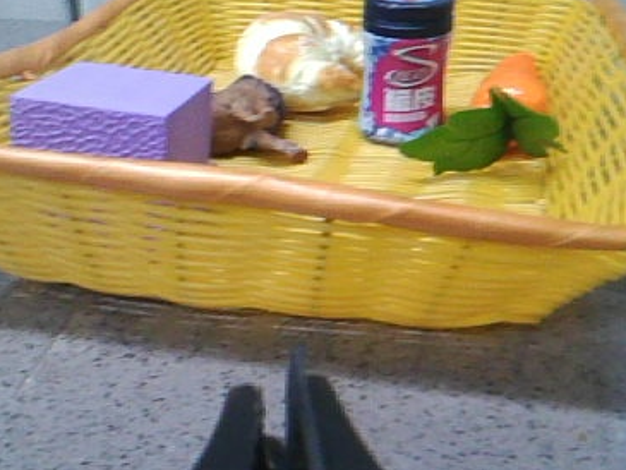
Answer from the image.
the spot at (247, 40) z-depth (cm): 50.3
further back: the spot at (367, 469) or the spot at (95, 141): spot at (95, 141)
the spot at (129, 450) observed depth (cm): 24.5
